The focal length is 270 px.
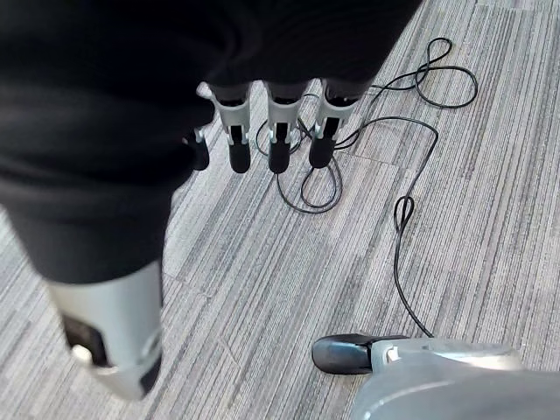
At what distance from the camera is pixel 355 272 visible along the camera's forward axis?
58.9cm

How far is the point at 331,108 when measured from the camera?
0.423 feet

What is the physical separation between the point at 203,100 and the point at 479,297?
0.653 meters

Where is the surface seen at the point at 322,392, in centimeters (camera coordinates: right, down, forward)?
(9.4, 32.2, 53.1)

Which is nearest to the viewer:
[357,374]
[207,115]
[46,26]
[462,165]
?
[46,26]

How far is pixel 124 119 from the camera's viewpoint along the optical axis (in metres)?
0.055

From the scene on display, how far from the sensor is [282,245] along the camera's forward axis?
0.630 metres

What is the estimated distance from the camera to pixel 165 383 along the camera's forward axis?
0.574 metres

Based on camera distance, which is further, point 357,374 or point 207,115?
point 357,374

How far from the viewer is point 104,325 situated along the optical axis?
0.241 feet

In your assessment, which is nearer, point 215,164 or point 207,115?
point 207,115

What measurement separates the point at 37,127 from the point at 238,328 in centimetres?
58.7

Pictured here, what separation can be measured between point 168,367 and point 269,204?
1.381 feet

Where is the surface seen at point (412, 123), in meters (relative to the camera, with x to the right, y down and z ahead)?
(0.341, -0.251, 0.676)

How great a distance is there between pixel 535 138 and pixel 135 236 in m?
0.862

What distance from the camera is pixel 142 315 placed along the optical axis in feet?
0.259

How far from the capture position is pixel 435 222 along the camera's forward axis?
596mm

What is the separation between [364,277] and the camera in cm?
58.3

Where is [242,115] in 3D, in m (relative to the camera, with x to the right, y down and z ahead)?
(-0.017, -0.059, 0.147)

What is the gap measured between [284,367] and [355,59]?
1.896ft

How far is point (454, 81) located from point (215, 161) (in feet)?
2.105

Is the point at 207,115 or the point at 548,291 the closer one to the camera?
the point at 207,115

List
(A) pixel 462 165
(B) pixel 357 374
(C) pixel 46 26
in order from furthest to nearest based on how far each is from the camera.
(A) pixel 462 165 > (B) pixel 357 374 > (C) pixel 46 26
